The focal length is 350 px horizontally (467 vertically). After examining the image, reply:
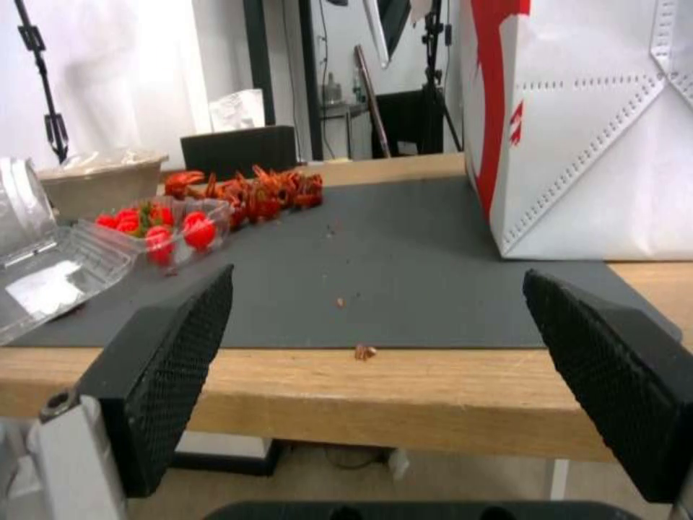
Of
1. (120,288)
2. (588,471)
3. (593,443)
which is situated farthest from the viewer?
(588,471)

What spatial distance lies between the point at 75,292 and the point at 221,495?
1003 mm

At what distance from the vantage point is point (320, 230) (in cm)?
38.8

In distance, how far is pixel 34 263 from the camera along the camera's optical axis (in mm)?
373

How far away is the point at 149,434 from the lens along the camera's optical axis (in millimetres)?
73

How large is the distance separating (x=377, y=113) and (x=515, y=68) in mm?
2404

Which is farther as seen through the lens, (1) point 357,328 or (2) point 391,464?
(2) point 391,464

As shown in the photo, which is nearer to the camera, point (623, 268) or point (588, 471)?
point (623, 268)

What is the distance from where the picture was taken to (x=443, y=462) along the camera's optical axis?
3.780 feet

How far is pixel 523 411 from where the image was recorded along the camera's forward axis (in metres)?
0.14

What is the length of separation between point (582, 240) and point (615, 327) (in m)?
0.20

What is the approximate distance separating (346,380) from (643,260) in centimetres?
22.8

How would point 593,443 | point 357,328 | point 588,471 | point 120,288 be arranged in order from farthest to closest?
point 588,471 > point 120,288 > point 357,328 > point 593,443

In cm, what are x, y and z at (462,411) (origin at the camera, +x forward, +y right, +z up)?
(14.7, 4.8, -4.7)

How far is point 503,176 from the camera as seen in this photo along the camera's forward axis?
0.26m

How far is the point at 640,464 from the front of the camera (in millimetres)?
75

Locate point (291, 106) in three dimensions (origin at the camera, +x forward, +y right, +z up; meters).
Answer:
(1.226, -0.207, 0.414)

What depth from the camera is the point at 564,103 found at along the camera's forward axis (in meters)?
0.23

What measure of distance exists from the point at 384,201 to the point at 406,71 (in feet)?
8.18

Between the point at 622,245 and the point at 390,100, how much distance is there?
100.45 inches

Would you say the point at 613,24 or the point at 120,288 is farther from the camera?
the point at 120,288

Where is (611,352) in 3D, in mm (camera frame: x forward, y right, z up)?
(81, 62, -16)

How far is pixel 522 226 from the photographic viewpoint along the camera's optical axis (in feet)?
0.84
